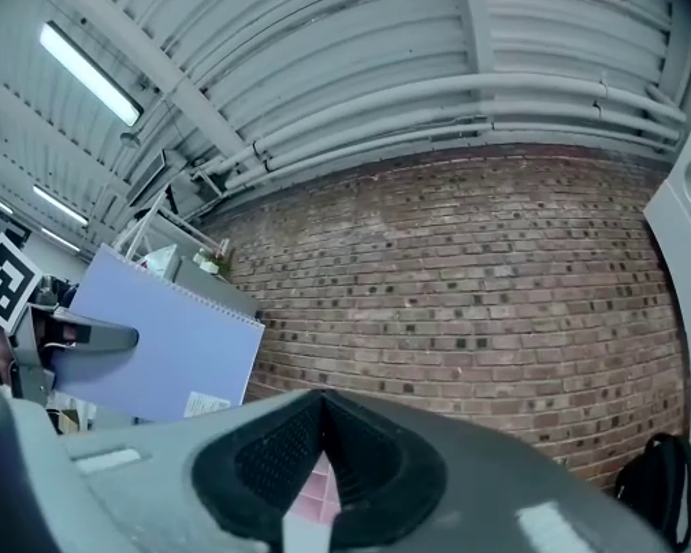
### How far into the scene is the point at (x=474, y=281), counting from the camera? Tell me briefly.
826 mm or so.

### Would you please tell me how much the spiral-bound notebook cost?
I'm sorry, but I can't tell the notebook's price from the photo.

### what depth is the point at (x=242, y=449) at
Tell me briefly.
47 mm or so.

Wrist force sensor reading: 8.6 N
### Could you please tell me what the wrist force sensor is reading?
The wrist force sensor is reading 8.6 N.

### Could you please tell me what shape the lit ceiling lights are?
The ceiling lights are long, narrow rectangles.

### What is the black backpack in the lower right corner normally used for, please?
Carrying personal belongings

